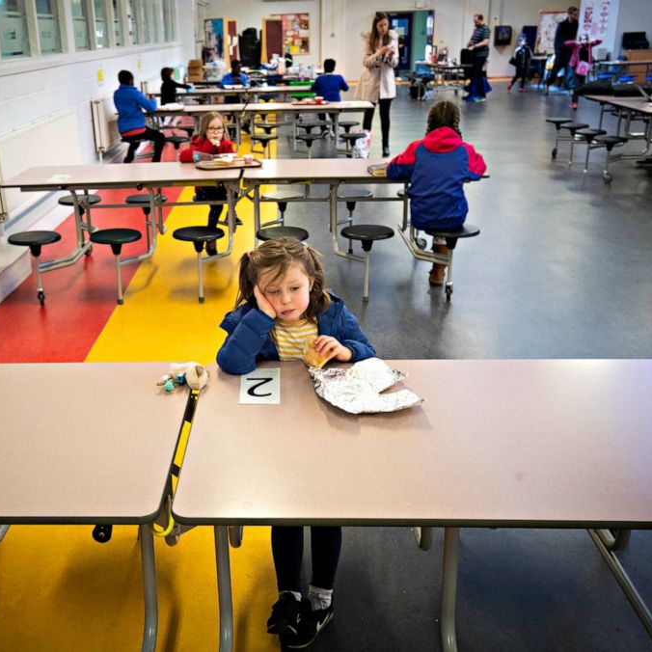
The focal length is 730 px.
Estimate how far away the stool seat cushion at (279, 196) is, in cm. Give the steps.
Edge pixels: (260, 198), (303, 193)
Actual size: about 32.6 cm
Size in pixels = sqrt((303 - 260)^2 + (198 - 193)^2) = 43 px
Distance = focal length * actual size / size in pixels = 730 * 32.6 / 43 = 553.4 cm
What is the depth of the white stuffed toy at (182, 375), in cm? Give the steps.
Edge pixels: (157, 383), (208, 379)
Actual size: about 13.5 cm
Size in pixels = sqrt((208 - 157)^2 + (383 - 379)^2) = 51 px
Distance = focal length * actual size / size in pixels = 730 * 13.5 / 51 = 193.2 cm
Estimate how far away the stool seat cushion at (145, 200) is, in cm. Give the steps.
Edge pixels: (124, 200), (166, 200)
Actual size: about 32.9 cm
Size in pixels = 166 - 124 = 42 px
Distance = focal length * actual size / size in pixels = 730 * 32.9 / 42 = 571.8 cm
